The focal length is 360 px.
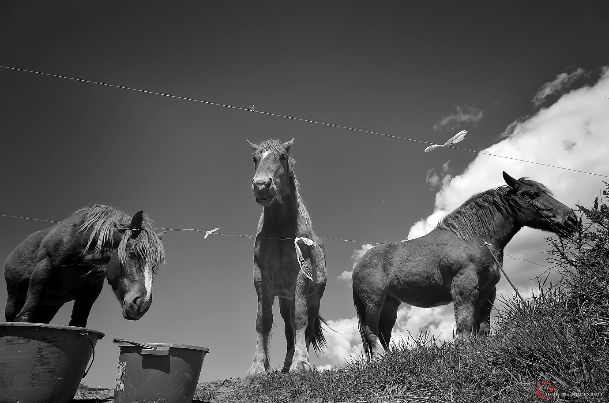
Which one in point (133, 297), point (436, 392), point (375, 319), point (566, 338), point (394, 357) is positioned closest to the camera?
point (566, 338)

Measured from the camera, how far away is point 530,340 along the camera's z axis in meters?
2.71

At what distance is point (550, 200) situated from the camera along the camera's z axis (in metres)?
5.21

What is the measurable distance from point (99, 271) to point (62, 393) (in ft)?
5.91

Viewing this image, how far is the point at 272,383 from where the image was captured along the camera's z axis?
14.7 feet

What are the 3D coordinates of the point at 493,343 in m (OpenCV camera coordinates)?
(1.62, 1.22, 3.11)

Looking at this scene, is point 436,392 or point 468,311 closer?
point 436,392

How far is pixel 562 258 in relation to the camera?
2.84m

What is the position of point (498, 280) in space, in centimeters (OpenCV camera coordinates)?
(283, 115, 528)

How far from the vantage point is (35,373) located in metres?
3.90

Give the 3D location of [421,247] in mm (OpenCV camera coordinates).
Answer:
(1860, 732, 5750)

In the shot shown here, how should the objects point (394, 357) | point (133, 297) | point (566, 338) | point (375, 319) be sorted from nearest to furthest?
point (566, 338)
point (394, 357)
point (133, 297)
point (375, 319)

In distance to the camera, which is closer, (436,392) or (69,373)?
(436,392)

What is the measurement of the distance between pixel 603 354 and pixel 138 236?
5216 mm

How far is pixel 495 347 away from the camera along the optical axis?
3.01m

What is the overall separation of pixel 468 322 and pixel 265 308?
2868 mm

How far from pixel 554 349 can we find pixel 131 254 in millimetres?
4808

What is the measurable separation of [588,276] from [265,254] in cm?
416

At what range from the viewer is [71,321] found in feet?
18.9

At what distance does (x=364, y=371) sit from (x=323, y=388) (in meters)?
0.46

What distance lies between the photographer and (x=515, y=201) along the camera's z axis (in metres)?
5.50

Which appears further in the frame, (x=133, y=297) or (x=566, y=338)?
(x=133, y=297)

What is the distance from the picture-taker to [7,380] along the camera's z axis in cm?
382
